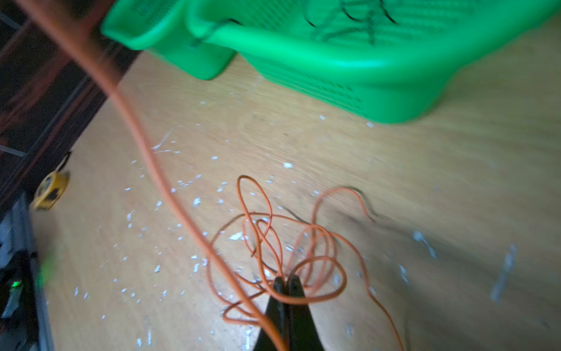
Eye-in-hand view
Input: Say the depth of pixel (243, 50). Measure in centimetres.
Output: 13.4 centimetres, roughly.
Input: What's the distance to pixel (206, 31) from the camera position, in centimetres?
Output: Estimated at 15.7 centimetres.
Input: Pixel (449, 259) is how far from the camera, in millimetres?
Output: Its depth is about 122 millimetres.
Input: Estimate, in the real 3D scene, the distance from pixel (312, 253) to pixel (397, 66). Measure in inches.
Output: Close to 5.1 inches.
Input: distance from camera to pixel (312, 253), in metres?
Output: Pixel (312, 253) sits about 0.159 metres away.
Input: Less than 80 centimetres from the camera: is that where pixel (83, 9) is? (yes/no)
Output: yes
